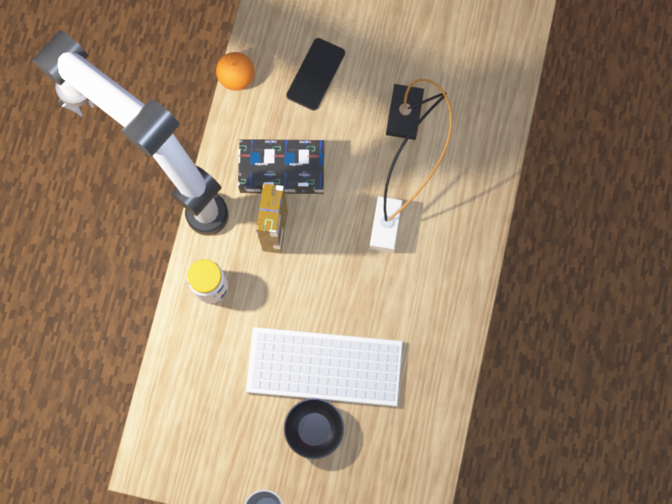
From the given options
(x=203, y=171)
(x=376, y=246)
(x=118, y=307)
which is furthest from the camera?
(x=118, y=307)

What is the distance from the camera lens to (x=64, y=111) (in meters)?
3.246

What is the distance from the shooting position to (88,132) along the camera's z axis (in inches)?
127.26

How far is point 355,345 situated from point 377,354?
4.8 centimetres

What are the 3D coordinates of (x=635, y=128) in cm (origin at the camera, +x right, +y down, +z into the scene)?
(86.9, -35.8, 323.4)

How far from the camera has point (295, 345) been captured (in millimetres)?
2226

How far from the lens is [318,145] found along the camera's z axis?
2274 millimetres

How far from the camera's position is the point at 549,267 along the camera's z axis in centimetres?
314.7

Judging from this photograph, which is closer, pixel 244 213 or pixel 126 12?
pixel 244 213

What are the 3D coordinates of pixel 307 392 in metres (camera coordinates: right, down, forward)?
(-0.056, 0.278, 2.209)

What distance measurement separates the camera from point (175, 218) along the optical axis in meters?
3.178

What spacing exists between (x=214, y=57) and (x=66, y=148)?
50.6cm

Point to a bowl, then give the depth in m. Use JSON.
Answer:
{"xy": [313, 428], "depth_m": 2.204}

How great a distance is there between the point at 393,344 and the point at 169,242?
3.696 feet

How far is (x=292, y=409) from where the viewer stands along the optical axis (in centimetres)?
217.9

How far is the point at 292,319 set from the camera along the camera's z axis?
225.4 cm

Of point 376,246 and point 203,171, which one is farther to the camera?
point 376,246

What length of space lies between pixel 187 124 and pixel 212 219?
1.049 meters
